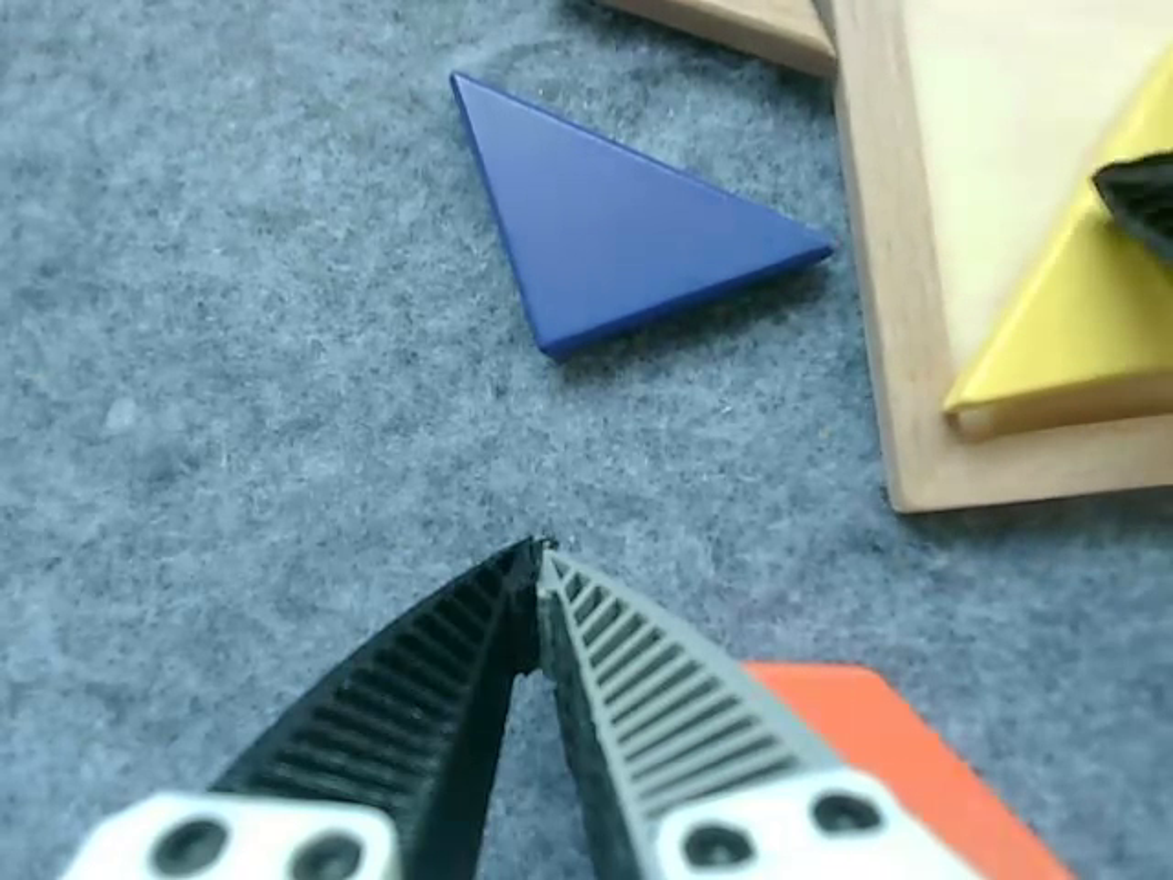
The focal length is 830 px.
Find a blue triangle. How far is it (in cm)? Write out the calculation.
Pixel: (620, 239)
Endpoints: (557, 356), (644, 156)
Apparent size = √((644 − 557)² + (356 − 156)²) = 218 px
True size ≈ 3.3 cm
Depth = focal length × true size ÷ apparent size = 830 × 3.3 ÷ 218 = 12.6 cm
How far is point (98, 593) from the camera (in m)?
0.141
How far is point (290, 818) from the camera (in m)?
0.070
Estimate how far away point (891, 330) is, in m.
0.120
